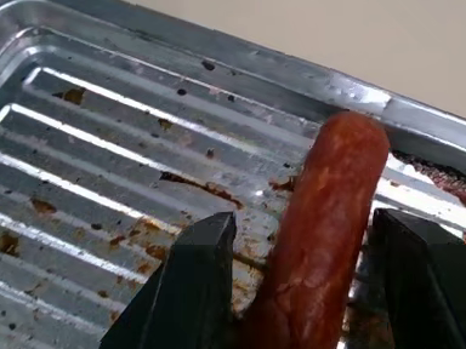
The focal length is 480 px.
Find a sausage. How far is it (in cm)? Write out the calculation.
Position in the image: (289, 329)
Edges: (260, 287), (343, 309)
Size in the image = √((343 - 260)² + (309 - 287)²) = 86 px
True size ≈ 1.6 cm
Distance from the camera = focal length · true size / size in the image = 480 · 1.6 / 86 = 8.9 cm
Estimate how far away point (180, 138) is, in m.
0.123
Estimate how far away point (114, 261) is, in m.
0.108
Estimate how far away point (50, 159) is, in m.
0.118
